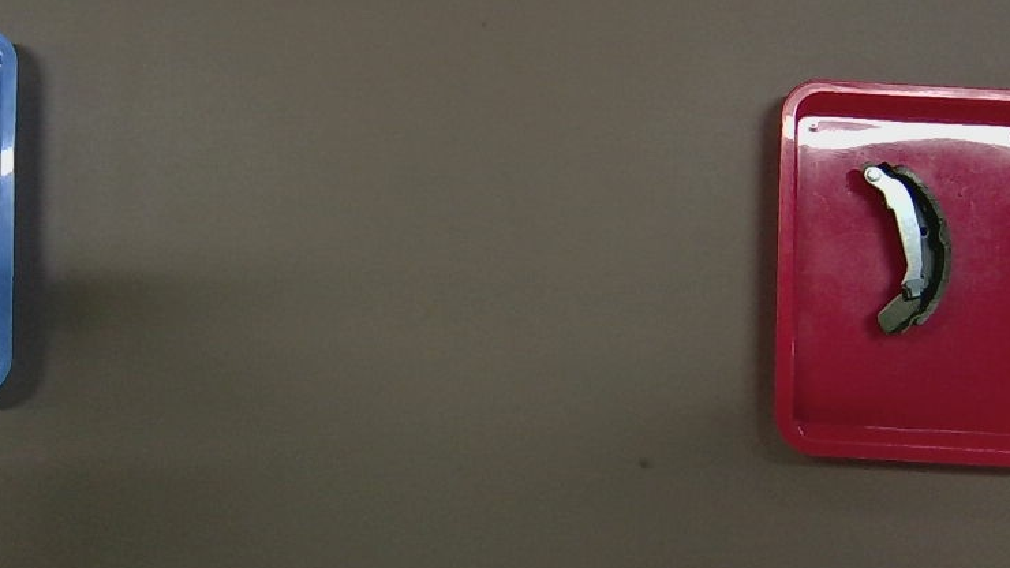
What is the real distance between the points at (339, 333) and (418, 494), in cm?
16.0
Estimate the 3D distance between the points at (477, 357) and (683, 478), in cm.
21.4
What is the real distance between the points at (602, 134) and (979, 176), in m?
0.344
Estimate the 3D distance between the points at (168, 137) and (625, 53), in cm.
43.4
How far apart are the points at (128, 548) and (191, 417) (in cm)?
12.3
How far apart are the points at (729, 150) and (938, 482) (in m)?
0.348
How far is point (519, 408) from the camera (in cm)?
84.1
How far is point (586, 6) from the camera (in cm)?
88.1
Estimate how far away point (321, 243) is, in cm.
85.4
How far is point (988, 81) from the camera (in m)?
0.875
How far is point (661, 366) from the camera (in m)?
0.845
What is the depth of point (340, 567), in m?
0.820
